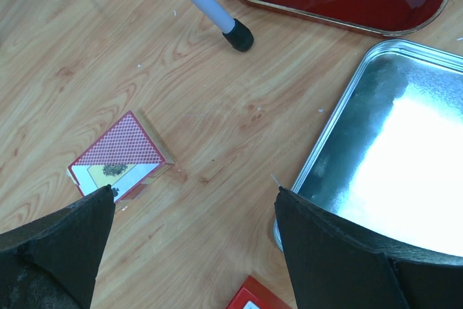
Measuring sideways from the glossy red tray at 384,18, which edge of the frame, right or left, could a ruler reach in the shortest distance?
(A) right (B) left
Answer:
(A)
Pushing the glossy red tray at 384,18 from its right side in the image, would it travel toward the middle or the edge of the photo?
(A) the edge (B) the middle
Answer:
(B)
